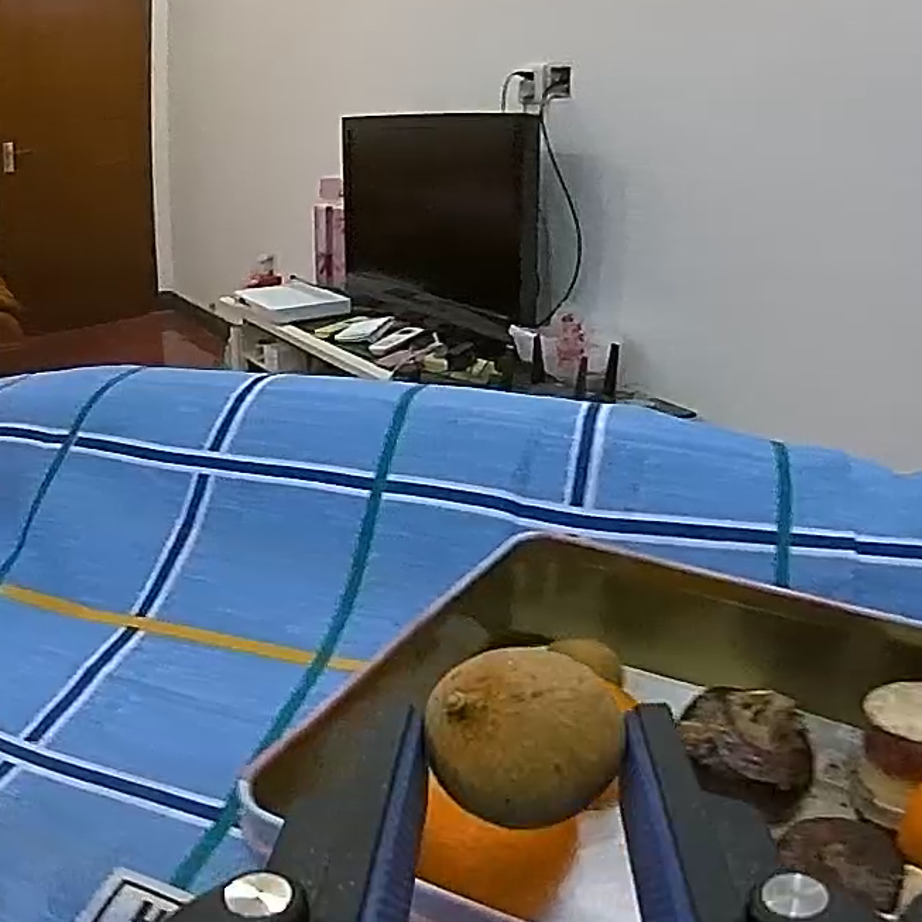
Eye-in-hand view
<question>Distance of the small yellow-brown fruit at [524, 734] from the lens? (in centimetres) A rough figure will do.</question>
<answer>11 centimetres</answer>
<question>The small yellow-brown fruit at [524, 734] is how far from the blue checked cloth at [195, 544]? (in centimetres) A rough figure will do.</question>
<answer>26 centimetres</answer>
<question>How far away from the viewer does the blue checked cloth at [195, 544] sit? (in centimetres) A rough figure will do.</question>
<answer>34 centimetres</answer>
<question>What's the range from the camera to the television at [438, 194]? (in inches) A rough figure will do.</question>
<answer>74 inches</answer>
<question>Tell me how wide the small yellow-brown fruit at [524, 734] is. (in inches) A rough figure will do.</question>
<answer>1 inch</answer>
